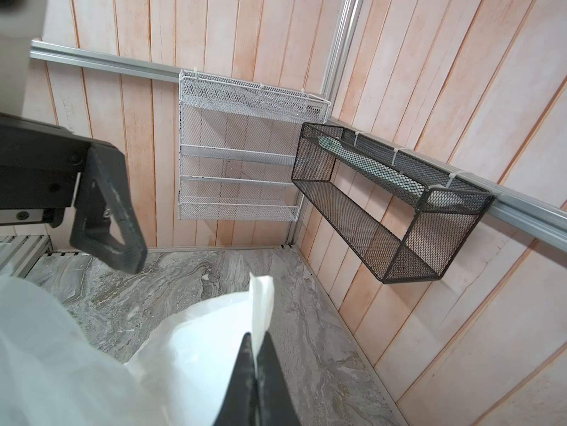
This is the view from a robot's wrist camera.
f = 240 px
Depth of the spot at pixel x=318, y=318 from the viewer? 580 millimeters.
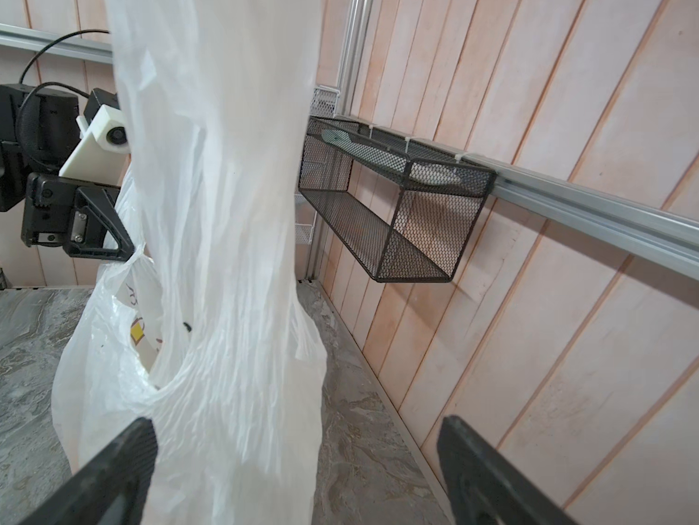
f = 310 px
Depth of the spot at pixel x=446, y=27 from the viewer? 482 millimeters.
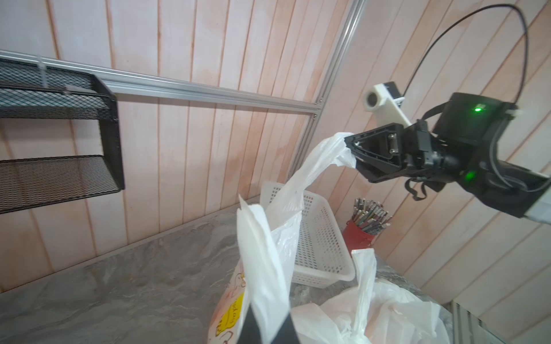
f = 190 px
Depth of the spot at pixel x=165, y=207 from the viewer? 540 millimeters.
